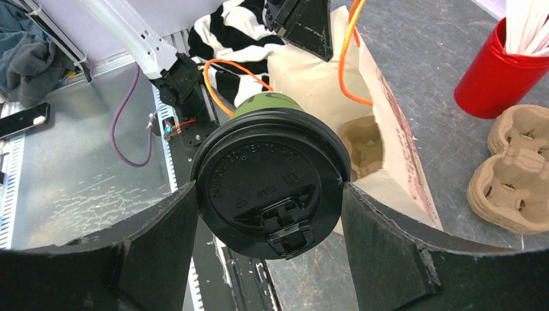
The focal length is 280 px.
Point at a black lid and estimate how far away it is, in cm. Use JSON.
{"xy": [270, 184], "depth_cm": 14.2}
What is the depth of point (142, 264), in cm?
8.0
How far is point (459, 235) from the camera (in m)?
0.449
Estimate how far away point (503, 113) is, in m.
0.474
